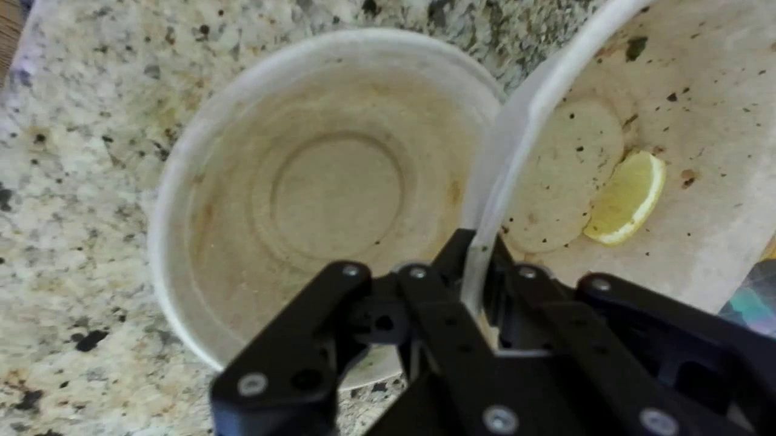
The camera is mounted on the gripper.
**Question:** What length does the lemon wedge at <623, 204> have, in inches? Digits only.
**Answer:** 2.1

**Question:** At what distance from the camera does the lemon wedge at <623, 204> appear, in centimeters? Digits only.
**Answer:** 24.5

